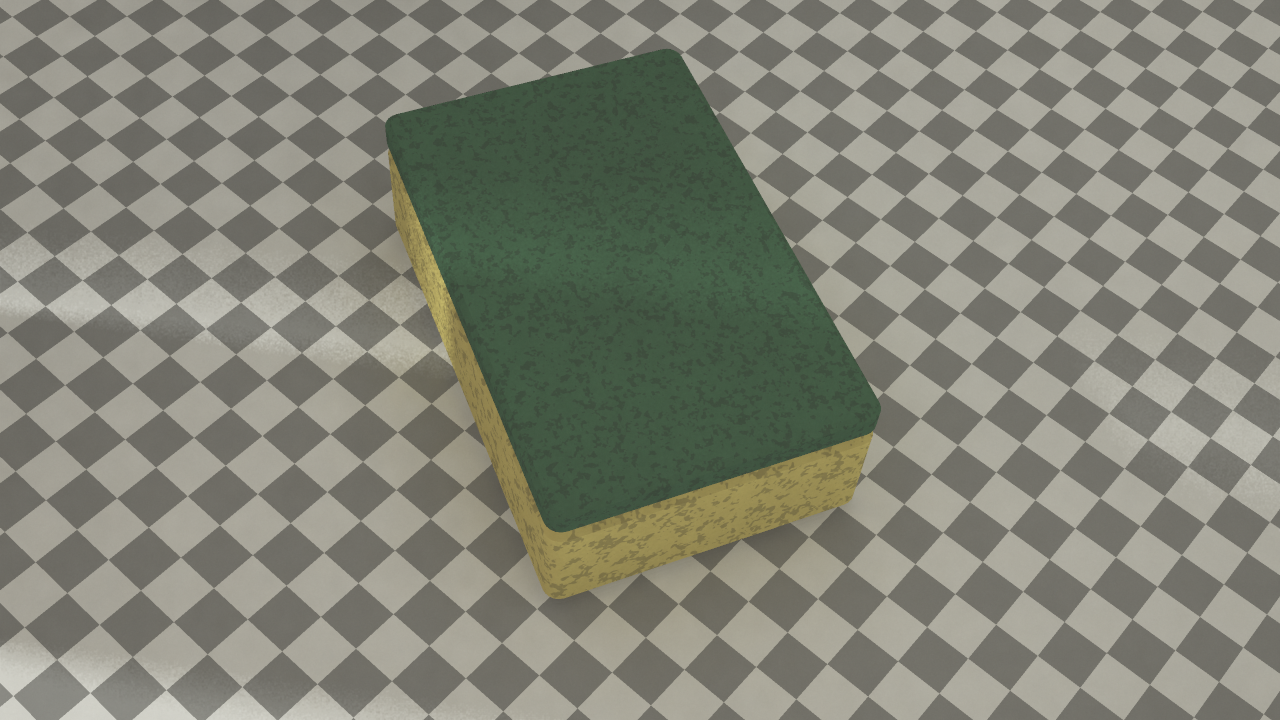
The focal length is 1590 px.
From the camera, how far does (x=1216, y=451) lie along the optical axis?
28.2 cm

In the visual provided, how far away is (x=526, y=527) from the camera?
255 mm

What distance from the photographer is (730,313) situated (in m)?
0.257

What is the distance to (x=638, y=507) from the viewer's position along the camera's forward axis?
0.241 meters

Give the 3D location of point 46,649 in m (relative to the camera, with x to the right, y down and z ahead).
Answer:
(-0.093, 0.045, 0.249)

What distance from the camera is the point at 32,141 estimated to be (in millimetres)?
308

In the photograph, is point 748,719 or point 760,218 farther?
point 760,218

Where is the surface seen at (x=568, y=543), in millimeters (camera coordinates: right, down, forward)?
(-11, 28, 242)

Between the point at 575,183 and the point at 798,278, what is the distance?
0.137 feet

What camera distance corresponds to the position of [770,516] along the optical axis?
0.859ft

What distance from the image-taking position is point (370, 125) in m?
0.315

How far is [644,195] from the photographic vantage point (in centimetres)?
27.0

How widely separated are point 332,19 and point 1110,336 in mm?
169

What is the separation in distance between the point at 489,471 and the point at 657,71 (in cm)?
7.8

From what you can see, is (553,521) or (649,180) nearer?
(553,521)

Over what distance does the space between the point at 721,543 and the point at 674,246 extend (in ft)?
0.163

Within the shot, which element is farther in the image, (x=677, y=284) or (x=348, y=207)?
(x=348, y=207)

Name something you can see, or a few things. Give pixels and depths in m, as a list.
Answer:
- sponge (625, 319): 0.255 m
